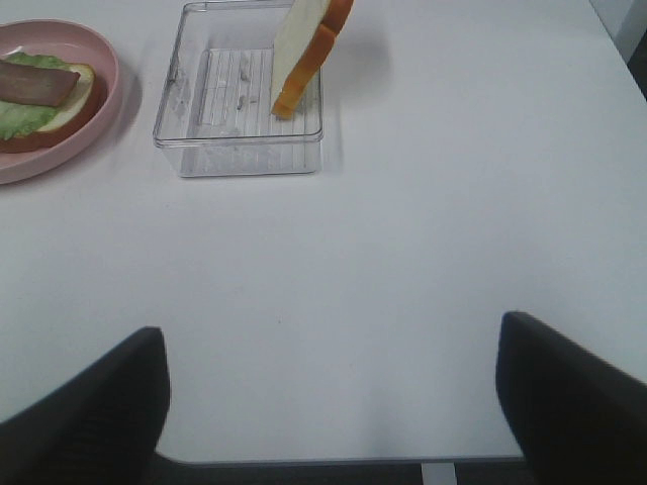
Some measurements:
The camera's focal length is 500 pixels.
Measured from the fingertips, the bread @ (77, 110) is 41.2 centimetres away.
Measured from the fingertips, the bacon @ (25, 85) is 45.0 centimetres away.
